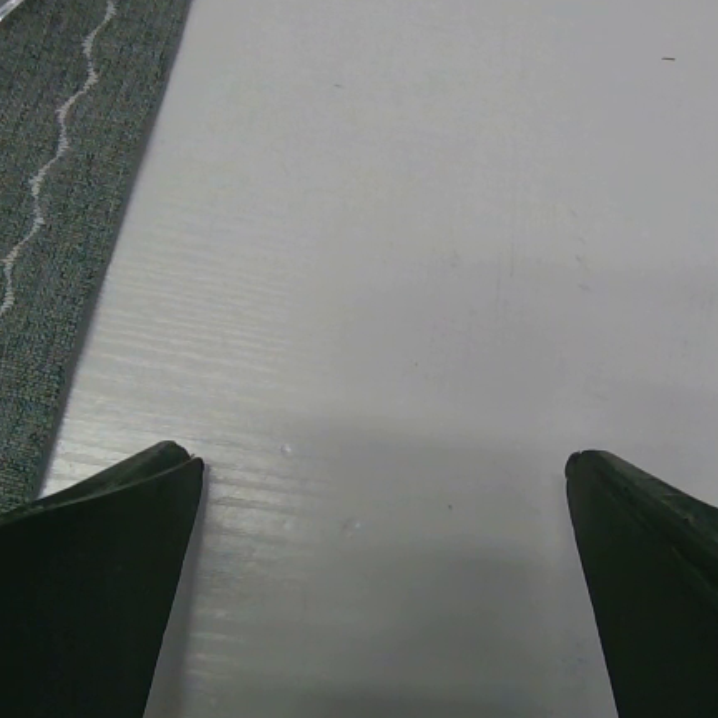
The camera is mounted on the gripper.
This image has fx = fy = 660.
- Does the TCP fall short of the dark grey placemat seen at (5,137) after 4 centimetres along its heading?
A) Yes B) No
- A) Yes
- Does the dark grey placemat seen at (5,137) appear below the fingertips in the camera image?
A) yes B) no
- B) no
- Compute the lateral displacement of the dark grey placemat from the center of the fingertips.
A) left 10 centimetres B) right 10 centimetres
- A) left 10 centimetres
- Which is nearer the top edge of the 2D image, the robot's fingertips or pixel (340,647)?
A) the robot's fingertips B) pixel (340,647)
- A) the robot's fingertips
